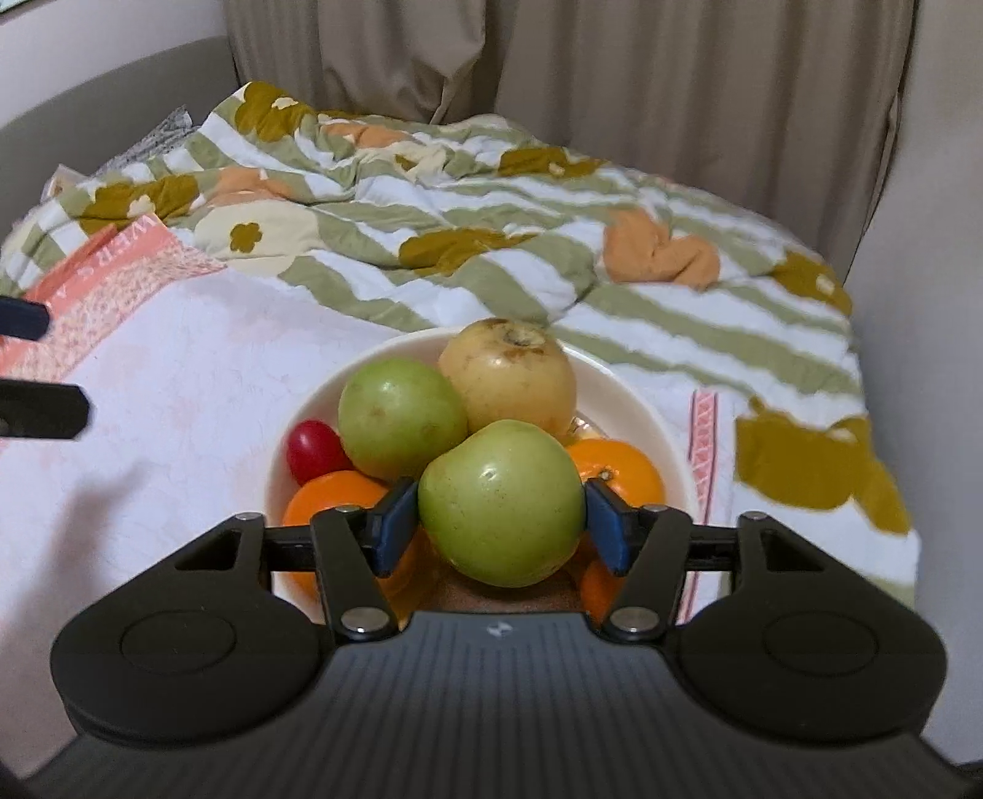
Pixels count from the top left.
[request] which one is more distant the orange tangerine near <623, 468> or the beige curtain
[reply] beige curtain
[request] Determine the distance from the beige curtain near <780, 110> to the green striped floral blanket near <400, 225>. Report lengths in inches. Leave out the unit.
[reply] 39.6
